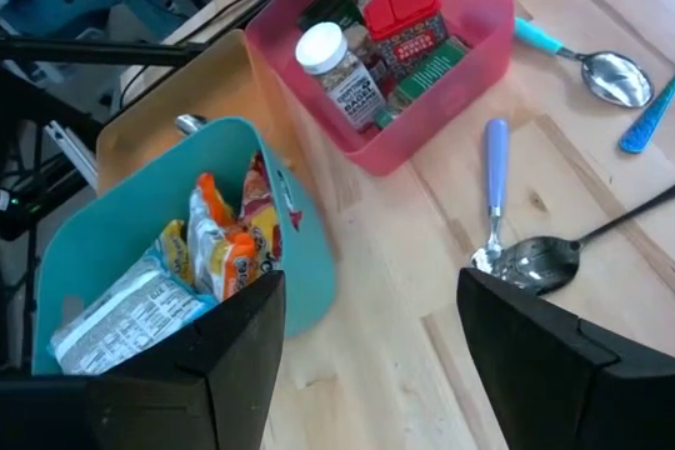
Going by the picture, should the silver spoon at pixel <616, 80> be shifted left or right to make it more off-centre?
right

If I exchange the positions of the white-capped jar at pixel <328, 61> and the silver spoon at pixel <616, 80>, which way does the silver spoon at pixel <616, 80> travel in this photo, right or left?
left

